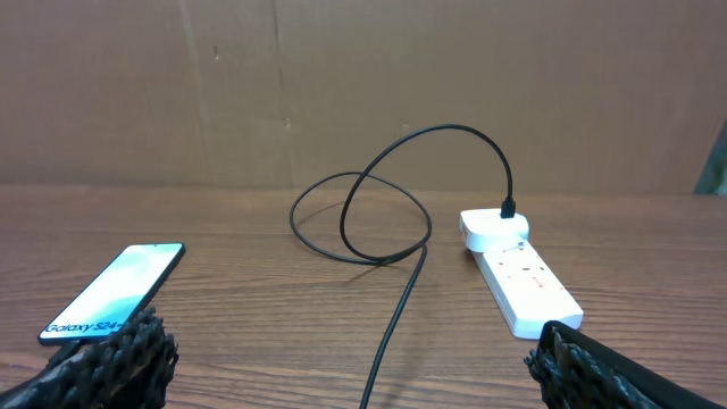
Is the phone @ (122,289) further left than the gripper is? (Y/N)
Y
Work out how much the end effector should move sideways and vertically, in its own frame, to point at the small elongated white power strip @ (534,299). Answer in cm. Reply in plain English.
To center the small elongated white power strip @ (534,299) on the tool axis, the gripper moves 15.9 cm to the right and 15.0 cm down.
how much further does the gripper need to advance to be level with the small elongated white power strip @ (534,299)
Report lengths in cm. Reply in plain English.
Depth-wise, along the approach, the small elongated white power strip @ (534,299) lies in front of the fingers by 20.0 cm.
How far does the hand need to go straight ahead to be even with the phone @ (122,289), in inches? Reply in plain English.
The fingertips would come level with the phone @ (122,289) after a forward move of 9.6 in.
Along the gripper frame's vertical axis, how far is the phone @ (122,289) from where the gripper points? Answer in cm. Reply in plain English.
The gripper's vertical error to the phone @ (122,289), expressed in its own frame, is 17.5 cm down.
